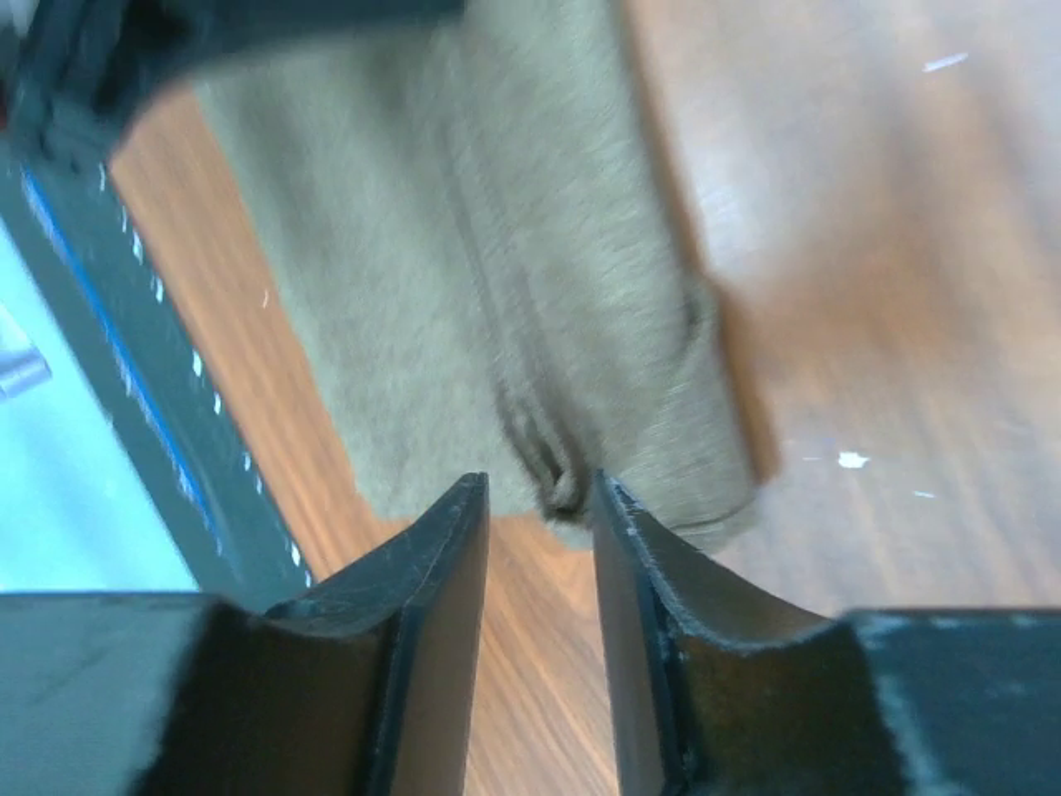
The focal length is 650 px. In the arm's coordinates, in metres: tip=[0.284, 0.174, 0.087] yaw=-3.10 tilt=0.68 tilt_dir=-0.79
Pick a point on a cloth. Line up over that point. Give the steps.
Cloth: at (499, 314)
Going straight down, the gripper lands at: (653, 382)
Error right in the picture ≈ -0.059 m
Error up in the picture ≈ 0.014 m
Picture right, in the arm's axes = (cos(yaw), sin(yaw)) = (cos(-3.10), sin(-3.10)) = (-0.999, -0.042)
Picture up, in the arm's axes = (-sin(yaw), cos(yaw)) = (0.042, -0.999)
Move = error right × picture right + error up × picture up = -0.059 × (-0.999, -0.042) + 0.014 × (0.042, -0.999) = (0.060, -0.012) m
Target = tip + move = (0.284, 0.174) + (0.060, -0.012) = (0.344, 0.162) m
Distance to move = √(0.060² + (-0.012)²) = 0.061 m
Lined up already (within 0.02 m)? 0.061 ≥ 0.02, so no
